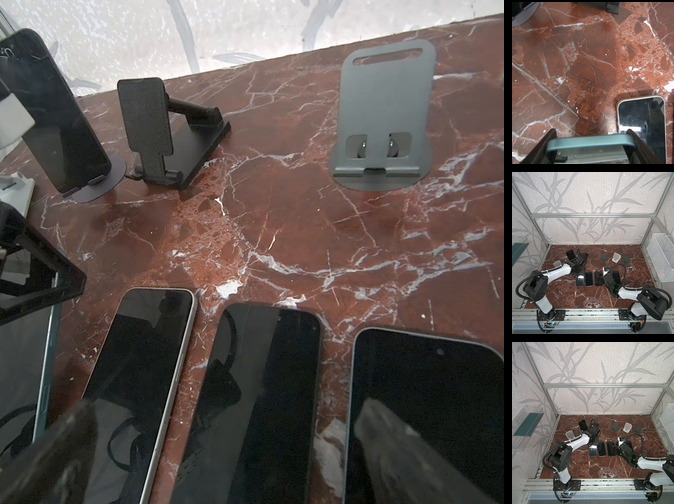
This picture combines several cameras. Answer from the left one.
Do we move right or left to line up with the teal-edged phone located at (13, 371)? Left
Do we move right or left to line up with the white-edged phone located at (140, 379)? Left
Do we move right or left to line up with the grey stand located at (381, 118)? Right
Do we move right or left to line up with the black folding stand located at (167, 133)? Left
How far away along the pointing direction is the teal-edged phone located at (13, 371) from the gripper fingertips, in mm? 91 millimeters
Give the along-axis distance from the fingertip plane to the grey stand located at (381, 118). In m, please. 0.164 meters
